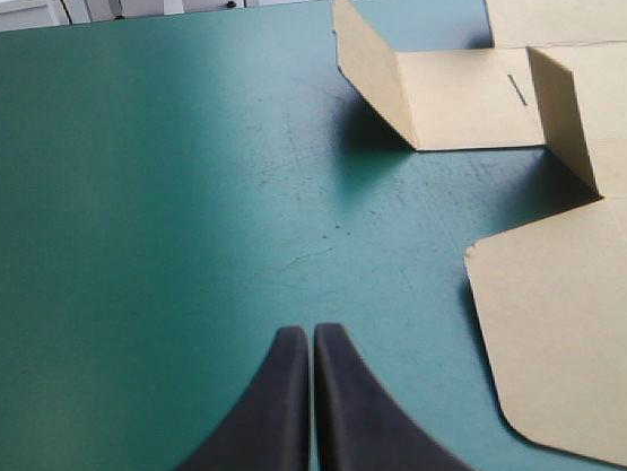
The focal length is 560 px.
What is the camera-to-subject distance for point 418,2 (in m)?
0.654

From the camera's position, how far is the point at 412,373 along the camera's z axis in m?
0.282

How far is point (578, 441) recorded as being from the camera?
0.253 metres

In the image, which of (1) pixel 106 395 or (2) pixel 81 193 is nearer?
(1) pixel 106 395

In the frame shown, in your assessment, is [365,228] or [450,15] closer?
[365,228]

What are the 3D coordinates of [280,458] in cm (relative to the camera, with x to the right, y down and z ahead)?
(-0.4, 2.8, 7.1)

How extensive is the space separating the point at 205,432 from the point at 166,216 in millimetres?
164

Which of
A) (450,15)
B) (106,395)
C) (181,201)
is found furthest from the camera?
(450,15)

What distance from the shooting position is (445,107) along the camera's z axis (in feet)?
1.529

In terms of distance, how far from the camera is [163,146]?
444 millimetres

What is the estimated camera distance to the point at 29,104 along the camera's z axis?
1.664ft

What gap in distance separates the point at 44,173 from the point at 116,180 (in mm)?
60

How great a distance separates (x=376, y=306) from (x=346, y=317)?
19mm

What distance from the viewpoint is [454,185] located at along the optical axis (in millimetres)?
394

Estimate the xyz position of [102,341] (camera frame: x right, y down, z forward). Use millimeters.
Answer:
(-114, 57, 303)

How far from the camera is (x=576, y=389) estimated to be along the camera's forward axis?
272mm

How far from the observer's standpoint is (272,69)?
21.22 inches

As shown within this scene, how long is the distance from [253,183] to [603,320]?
236 mm

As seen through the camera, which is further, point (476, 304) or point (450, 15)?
point (450, 15)

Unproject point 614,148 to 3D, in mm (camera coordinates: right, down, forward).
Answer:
(220, -64, 416)

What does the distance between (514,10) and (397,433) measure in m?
0.582

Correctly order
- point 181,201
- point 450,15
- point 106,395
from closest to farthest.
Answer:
1. point 106,395
2. point 181,201
3. point 450,15

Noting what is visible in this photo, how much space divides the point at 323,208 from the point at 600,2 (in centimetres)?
41.5
